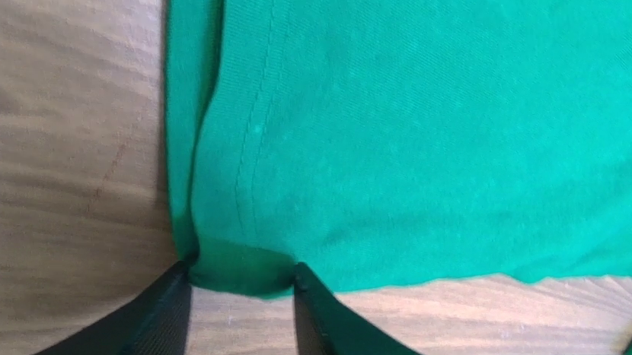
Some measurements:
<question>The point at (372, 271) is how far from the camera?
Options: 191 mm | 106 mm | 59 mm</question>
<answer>191 mm</answer>
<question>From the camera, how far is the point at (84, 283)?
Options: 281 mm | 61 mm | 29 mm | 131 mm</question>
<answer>131 mm</answer>
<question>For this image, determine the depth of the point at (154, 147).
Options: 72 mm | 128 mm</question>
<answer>128 mm</answer>
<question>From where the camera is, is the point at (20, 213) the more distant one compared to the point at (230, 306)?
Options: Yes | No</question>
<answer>No</answer>
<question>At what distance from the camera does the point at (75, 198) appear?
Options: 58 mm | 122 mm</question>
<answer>122 mm</answer>
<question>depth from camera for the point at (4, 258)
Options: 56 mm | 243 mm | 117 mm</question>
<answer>117 mm</answer>
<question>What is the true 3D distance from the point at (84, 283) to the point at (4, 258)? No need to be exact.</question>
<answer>22 mm</answer>
